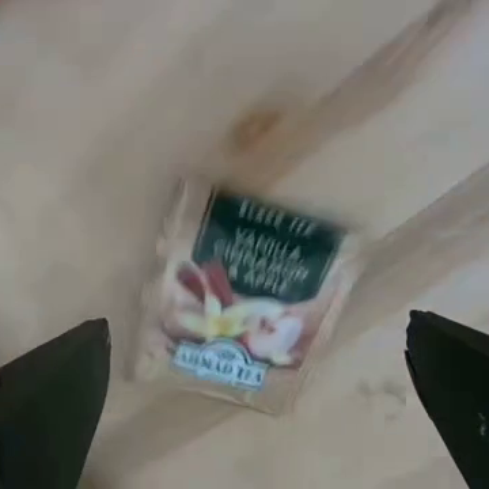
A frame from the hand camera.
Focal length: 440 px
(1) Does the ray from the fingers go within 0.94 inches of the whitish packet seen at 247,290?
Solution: yep
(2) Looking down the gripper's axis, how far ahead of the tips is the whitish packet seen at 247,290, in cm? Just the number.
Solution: 4.5
